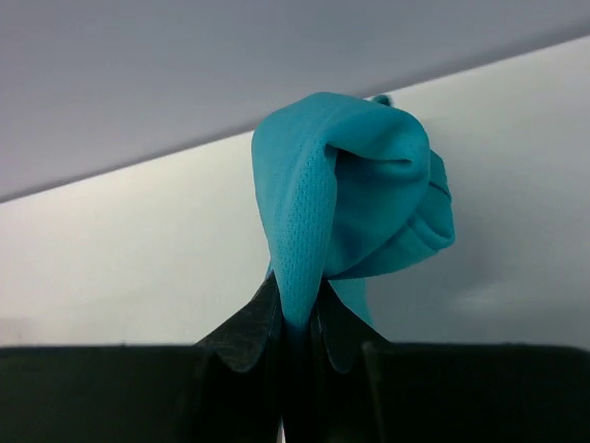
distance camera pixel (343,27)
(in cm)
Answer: 27.0 centimeters
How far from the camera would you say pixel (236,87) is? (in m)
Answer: 0.331 meters
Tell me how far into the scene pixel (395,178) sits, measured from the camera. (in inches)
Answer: 5.3 inches
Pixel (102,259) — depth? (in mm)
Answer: 451 millimeters
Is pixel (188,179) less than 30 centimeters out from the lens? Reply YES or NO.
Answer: NO
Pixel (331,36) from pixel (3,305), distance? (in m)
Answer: 0.520 meters
